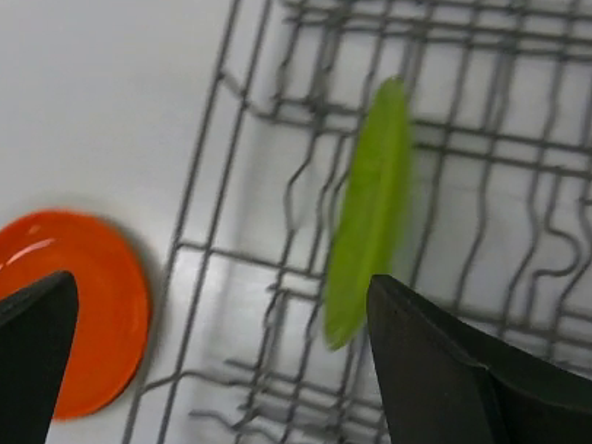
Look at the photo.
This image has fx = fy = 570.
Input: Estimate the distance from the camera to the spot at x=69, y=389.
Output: 39.9 cm
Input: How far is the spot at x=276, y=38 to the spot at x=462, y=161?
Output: 15.7 cm
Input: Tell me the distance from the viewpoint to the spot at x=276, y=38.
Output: 41.3 cm
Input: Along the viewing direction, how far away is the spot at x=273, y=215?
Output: 40.0 cm
